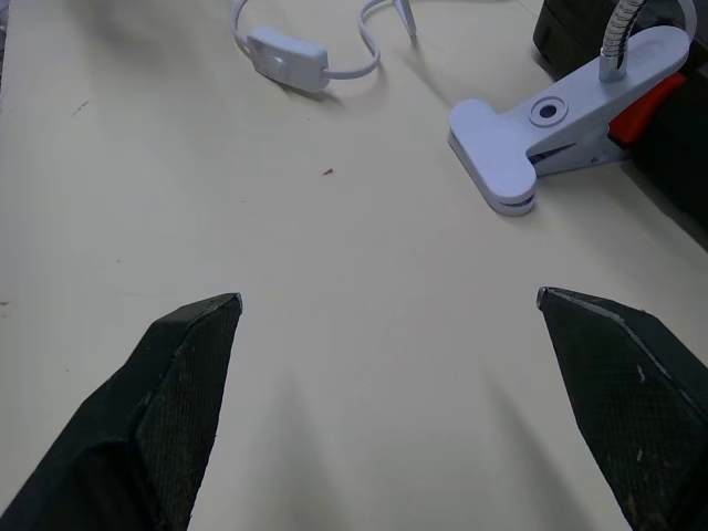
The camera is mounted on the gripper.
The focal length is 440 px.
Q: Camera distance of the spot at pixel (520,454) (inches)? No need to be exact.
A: 6 in
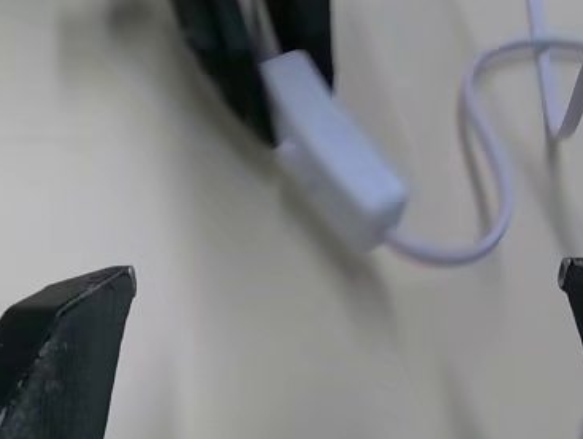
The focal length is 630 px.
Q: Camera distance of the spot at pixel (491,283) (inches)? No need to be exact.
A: 8 in
